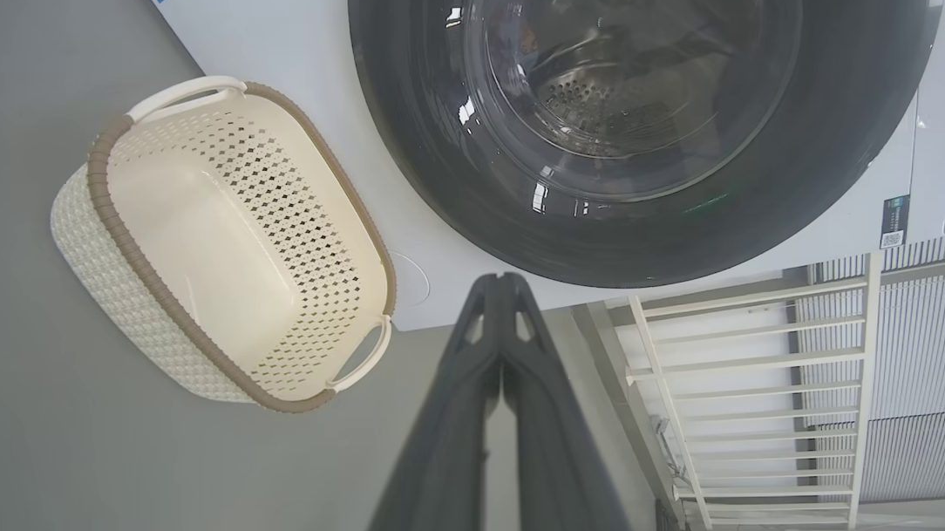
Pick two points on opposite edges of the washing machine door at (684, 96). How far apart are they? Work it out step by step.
Real size ≈ 45.8 cm
Opposite edges: (364, 96), (913, 96)
Apparent size = 913 − 364 = 549 px
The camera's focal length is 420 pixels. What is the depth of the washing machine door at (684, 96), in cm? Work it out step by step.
Distance from the camera = focal length × real size / apparent size = 420 × 45.8 / 549 = 35.0 cm
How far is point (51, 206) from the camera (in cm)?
32.6
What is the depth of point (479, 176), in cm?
43.2
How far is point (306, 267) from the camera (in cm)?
51.6
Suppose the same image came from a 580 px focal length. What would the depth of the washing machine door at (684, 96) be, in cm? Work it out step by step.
Distance from the camera = focal length × real size / apparent size = 580 × 45.8 / 549 = 48.4 cm
